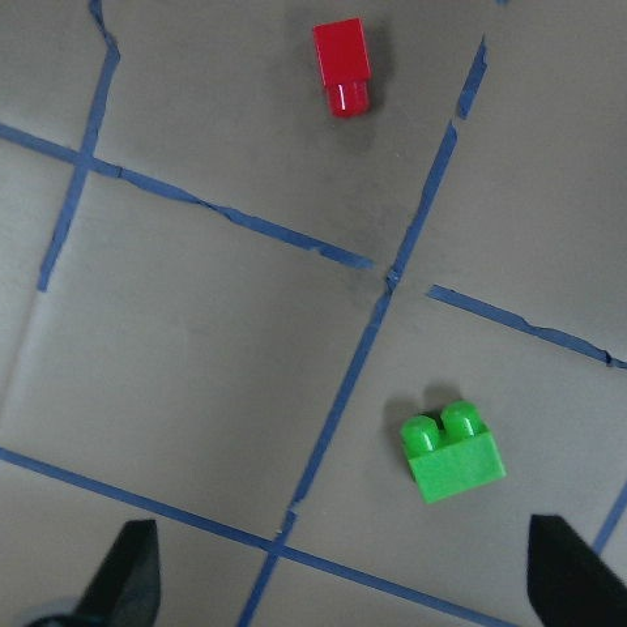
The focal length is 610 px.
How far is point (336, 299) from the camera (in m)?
0.45
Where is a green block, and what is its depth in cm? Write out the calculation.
Pixel: (456, 457)
Opposite edges: (408, 465), (491, 435)
Apparent size = sqrt((491 - 408)**2 + (465 - 435)**2) = 88 px
Physical size ~ 6.2 cm
Depth = focal length * physical size / apparent size = 610 * 6.2 / 88 = 43.0 cm
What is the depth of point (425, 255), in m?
0.44
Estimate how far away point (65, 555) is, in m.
0.49
